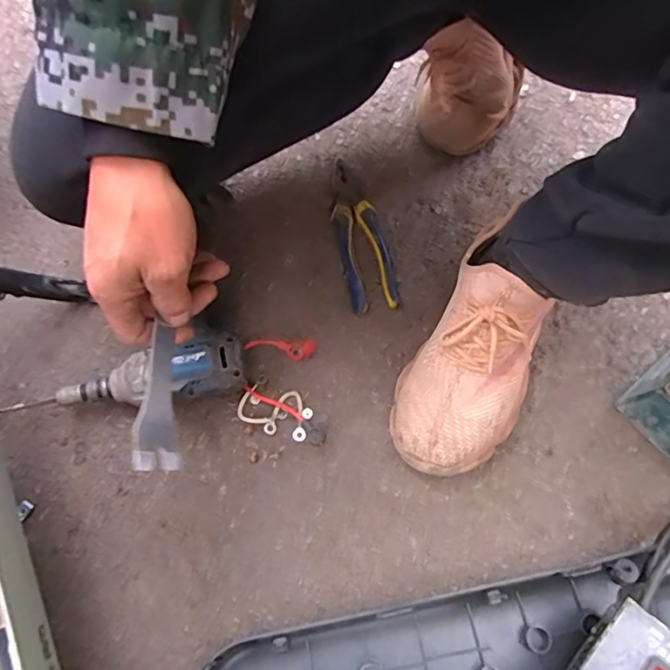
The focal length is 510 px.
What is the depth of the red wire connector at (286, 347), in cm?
53.5
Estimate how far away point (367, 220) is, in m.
0.567
